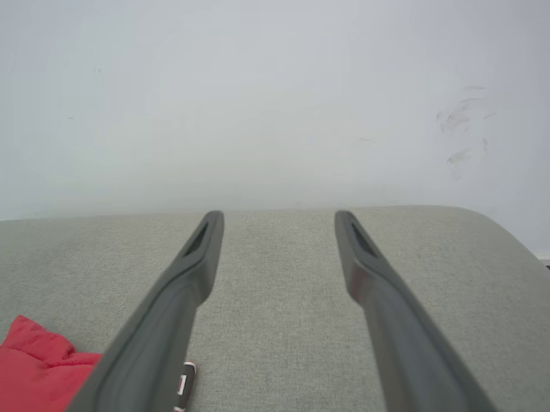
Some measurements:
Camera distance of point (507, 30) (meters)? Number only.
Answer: 0.475
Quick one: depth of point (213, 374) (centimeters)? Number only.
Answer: 25.3
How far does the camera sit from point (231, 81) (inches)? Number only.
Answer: 22.0
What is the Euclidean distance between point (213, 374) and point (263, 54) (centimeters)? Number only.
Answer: 52.6
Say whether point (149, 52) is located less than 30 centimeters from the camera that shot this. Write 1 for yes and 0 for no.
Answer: 0
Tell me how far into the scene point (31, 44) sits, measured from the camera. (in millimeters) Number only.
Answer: 553
